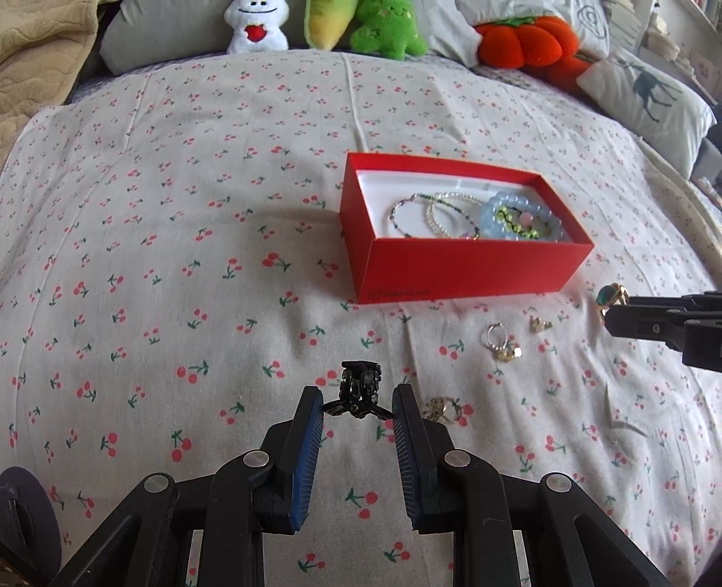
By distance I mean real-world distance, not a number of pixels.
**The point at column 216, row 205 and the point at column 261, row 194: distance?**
40 millimetres

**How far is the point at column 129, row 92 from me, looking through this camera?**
330 millimetres

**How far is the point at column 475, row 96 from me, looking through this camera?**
423 millimetres

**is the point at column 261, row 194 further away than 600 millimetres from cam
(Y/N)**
N

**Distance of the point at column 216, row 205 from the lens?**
250 millimetres

